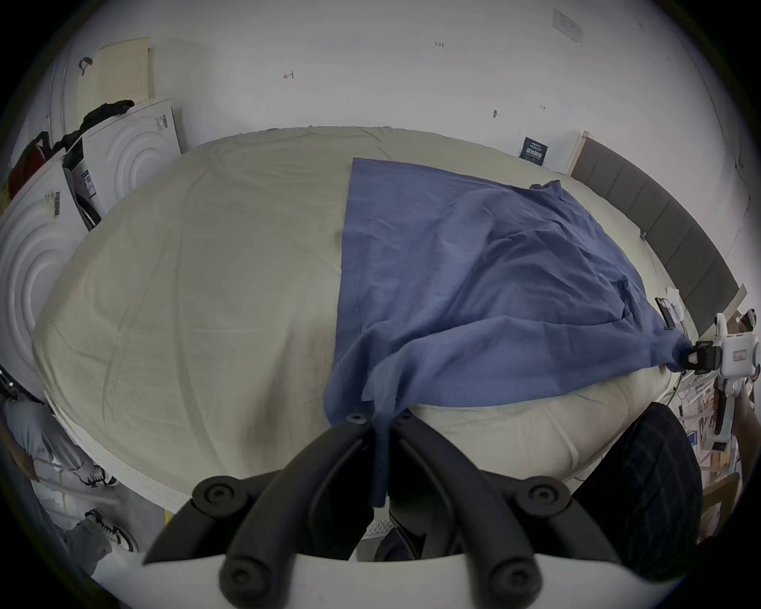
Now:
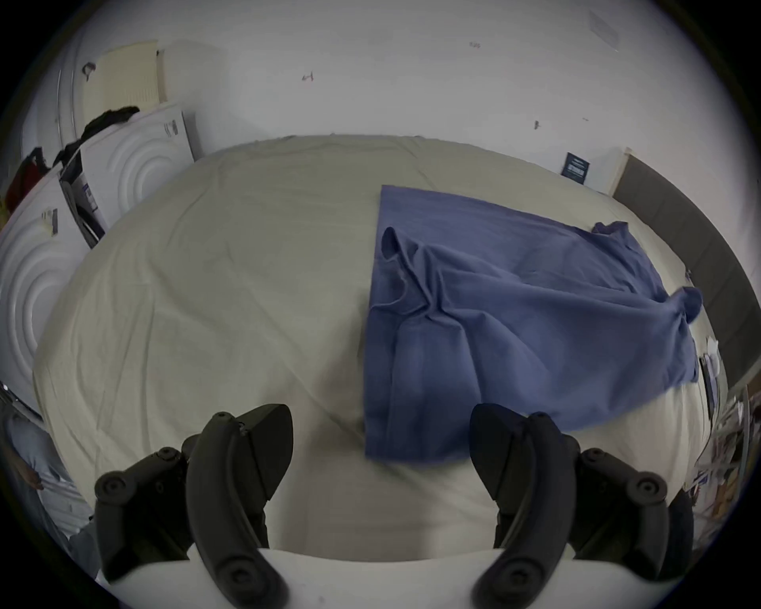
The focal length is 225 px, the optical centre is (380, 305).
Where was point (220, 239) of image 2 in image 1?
[234, 193]
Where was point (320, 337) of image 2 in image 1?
[314, 228]
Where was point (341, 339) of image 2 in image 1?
[328, 228]
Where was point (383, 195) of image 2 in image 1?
[354, 164]
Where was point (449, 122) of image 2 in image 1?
[414, 114]
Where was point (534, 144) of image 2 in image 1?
[493, 131]
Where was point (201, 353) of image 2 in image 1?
[230, 247]
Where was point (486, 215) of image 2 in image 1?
[430, 175]
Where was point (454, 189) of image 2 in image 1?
[408, 161]
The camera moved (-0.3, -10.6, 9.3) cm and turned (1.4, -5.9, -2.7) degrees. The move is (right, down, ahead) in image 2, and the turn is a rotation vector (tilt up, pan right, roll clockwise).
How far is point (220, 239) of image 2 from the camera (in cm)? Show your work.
Same point in image 1: (234, 193)
Lens distortion: too large to triangulate
Estimated depth ≈ 22.5 cm
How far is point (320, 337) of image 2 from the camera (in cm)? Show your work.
Same point in image 1: (314, 228)
Lens distortion: small
Without the rotation = (314, 228) rotated by (-1.4, 5.9, 2.7) degrees = (342, 233)
Shift in y = 233 - 337 = -104 px
Pixels from centre = 233 - 305 = -72 px
Depth = (focal length * move down - pixels from centre * move ahead) / shift = (225 * (-10.6) - (-72) * 9.3) / (-104) = (-2385 - (-669.6)) / (-104) = -1715.4 / (-104) = 16.5 cm
